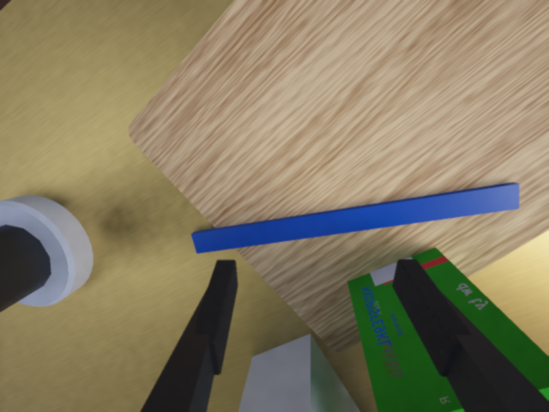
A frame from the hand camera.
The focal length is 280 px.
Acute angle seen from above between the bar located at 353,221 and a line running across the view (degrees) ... 12 deg
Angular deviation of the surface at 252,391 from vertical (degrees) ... 0 deg
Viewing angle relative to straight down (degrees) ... 17 deg
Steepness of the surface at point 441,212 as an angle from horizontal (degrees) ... 0 deg
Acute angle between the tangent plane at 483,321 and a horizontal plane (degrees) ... 90 deg
